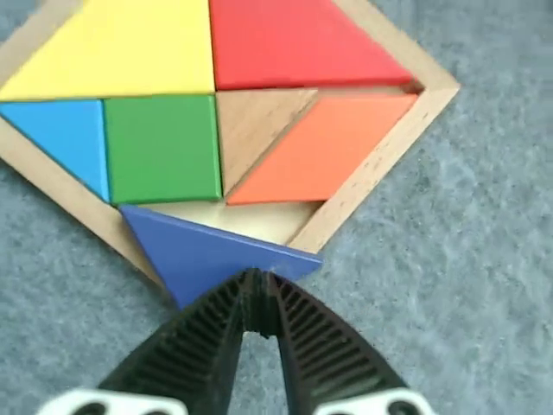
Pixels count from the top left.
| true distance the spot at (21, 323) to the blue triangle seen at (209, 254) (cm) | 7.1 |
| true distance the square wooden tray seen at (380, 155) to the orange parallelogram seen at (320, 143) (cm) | 2.2 |
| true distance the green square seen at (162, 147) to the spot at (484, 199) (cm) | 11.9 |
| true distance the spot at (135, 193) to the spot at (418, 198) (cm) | 10.1 |
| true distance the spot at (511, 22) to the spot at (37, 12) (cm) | 17.0 |
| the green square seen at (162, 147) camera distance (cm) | 12.8 |
